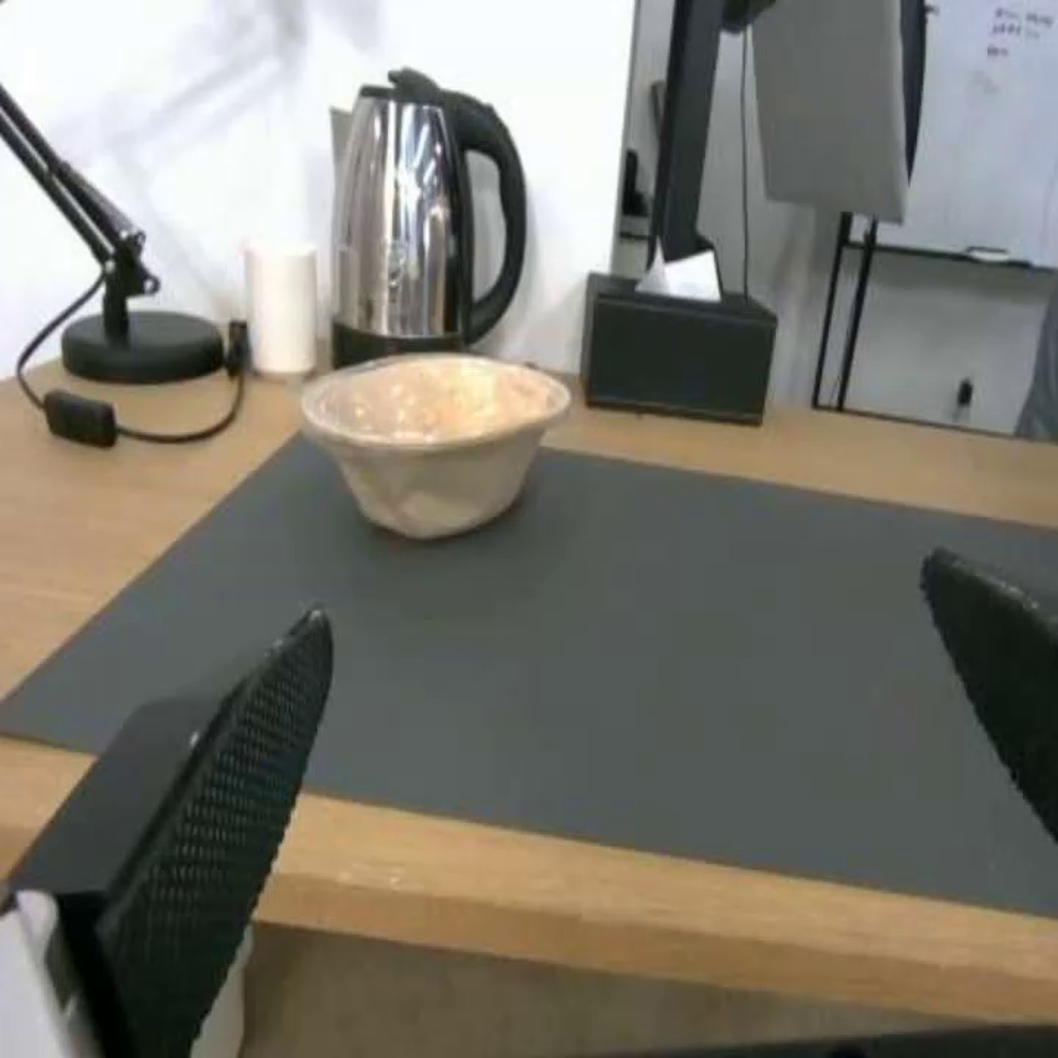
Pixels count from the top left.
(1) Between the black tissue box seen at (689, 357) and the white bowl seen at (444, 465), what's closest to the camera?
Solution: the white bowl
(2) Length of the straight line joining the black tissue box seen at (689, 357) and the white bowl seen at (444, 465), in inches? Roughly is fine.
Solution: approx. 16 inches
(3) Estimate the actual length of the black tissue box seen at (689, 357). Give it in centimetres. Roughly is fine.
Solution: approx. 20 centimetres
